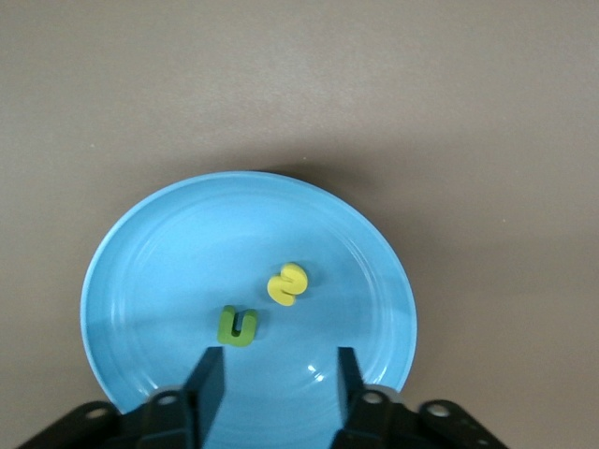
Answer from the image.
Between the surface at (145,372) and the surface at (264,15), the one more in the foreground is the surface at (264,15).
Looking through the camera, the green arch letter at (237,325) is about 23.1 cm away.
From where the picture was taken, the surface at (177,17) is about 19.2 cm away.
Seen from the camera, the surface at (353,156) lies at a depth of 21.1 cm.
The distance between the camera and the surface at (86,215) comes out to 21.9 cm.
